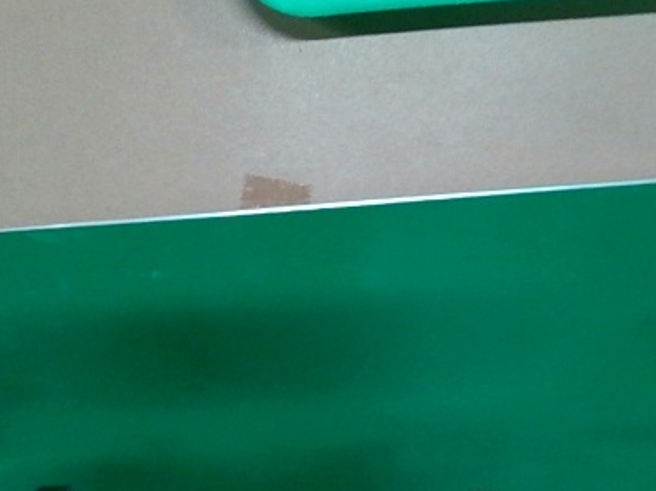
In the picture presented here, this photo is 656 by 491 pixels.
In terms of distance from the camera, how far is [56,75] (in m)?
0.287

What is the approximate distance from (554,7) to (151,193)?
0.626 ft

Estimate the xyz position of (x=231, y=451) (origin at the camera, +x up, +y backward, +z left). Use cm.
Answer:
(-7.0, -22.6, 3.3)

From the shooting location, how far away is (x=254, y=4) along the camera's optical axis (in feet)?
0.941

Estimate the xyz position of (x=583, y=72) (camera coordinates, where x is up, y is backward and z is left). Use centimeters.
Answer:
(7.5, -29.2, -11.0)

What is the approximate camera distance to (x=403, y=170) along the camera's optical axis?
0.963ft

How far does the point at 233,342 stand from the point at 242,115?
110 mm

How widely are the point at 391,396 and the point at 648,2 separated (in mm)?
205

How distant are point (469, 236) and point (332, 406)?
0.073 m

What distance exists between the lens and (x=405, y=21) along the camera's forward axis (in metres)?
0.289

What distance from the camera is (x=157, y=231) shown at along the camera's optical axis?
22.1cm

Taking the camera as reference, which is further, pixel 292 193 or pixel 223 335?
pixel 292 193

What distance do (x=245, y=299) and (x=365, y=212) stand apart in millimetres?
49

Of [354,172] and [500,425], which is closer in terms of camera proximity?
[500,425]

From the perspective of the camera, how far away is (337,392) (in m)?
0.226

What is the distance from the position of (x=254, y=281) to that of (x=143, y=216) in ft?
0.302

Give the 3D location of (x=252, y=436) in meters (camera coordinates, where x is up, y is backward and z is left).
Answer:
(-0.065, -0.226, 0.026)

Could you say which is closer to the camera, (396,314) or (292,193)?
(396,314)

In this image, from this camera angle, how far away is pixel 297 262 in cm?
22.3

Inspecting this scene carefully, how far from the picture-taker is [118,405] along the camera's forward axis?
22.5 cm

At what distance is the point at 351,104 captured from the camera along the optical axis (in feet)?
0.954
